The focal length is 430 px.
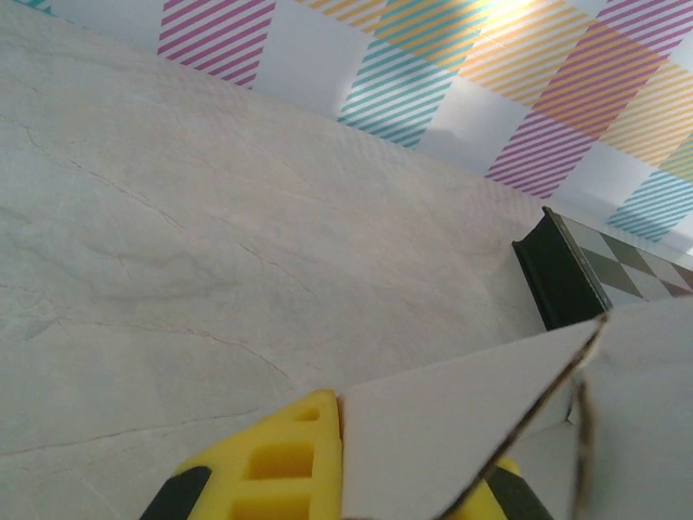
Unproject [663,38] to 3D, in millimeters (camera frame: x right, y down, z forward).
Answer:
(293, -202, 382)

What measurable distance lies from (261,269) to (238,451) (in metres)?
0.17

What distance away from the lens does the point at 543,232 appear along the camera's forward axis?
0.34m

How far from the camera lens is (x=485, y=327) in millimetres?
271

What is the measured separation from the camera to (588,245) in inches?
12.83

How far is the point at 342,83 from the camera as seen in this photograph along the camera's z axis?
0.40m

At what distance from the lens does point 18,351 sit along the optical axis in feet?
0.50

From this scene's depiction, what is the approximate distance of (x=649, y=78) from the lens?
0.41m

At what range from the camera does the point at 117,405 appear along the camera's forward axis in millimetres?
152

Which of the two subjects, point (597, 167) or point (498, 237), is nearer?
point (498, 237)

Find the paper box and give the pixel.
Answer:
[455,432]

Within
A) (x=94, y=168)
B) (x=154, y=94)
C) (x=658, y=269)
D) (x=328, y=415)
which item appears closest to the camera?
(x=328, y=415)

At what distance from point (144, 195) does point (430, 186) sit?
0.24m

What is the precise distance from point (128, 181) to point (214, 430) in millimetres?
151

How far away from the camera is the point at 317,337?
0.695 feet

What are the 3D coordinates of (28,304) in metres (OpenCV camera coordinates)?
(-0.123, 0.017, 0.166)

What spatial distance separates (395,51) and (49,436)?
37.9 centimetres

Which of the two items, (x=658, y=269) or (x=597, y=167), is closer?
(x=658, y=269)
